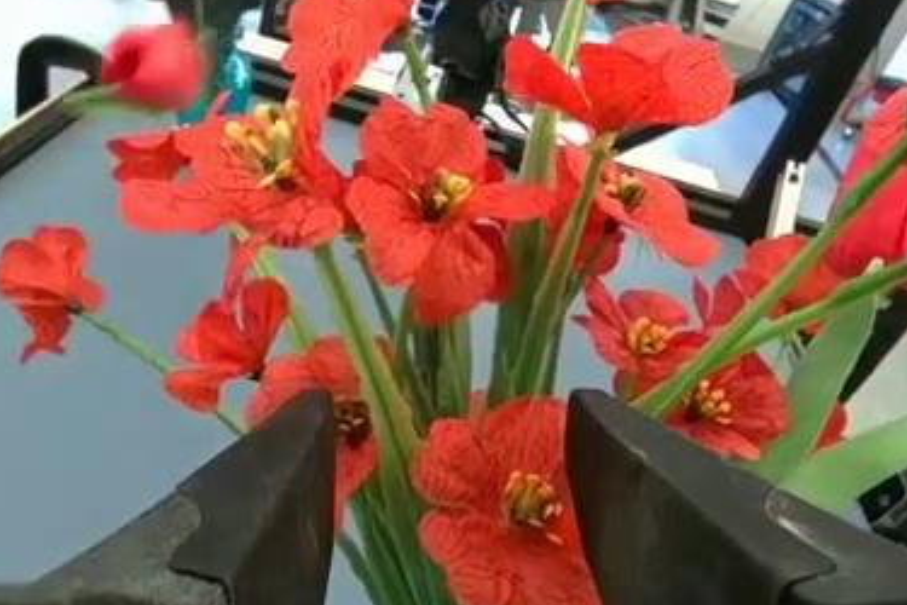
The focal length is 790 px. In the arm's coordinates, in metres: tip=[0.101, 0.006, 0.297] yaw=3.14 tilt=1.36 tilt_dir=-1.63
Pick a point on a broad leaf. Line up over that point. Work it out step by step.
Broad leaf: at (852, 465)
Where the gripper would land: below the image
Gap right in the image ≈ 0.117 m
Gap up in the image ≈ 0.056 m
Image right, in the arm's axes = (cos(yaw), sin(yaw)) = (cos(3.14), sin(3.14)) = (-1.000, 0.002)
Image up, in the arm's axes = (-sin(yaw), cos(yaw)) = (-0.002, -1.000)
Move = gap right · image right + gap up · image up = 0.117 · (-1.000, 0.002) + 0.056 · (-0.002, -1.000) = (-0.117, -0.056) m
Target = tip + move = (0.101, 0.006) + (-0.117, -0.056) = (-0.016, -0.050) m
Distance to move = √((-0.117)² + (-0.056)²) = 0.130 m
Lined up already (within 0.02 m)? 0.130 ≥ 0.02, so no
